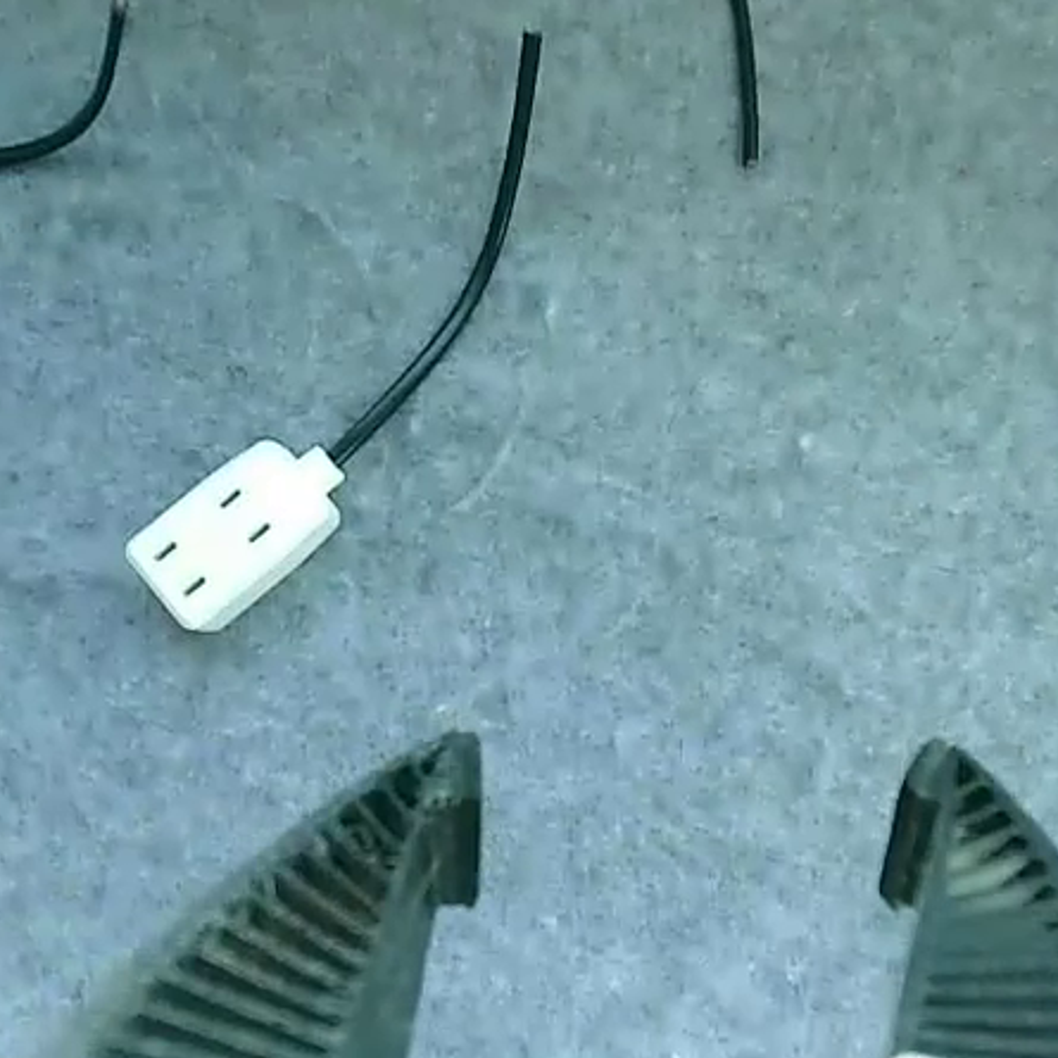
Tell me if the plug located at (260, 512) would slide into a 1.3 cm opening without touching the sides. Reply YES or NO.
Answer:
NO
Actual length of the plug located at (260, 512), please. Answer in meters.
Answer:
0.057 m
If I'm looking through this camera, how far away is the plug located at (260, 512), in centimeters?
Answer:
28.2 cm
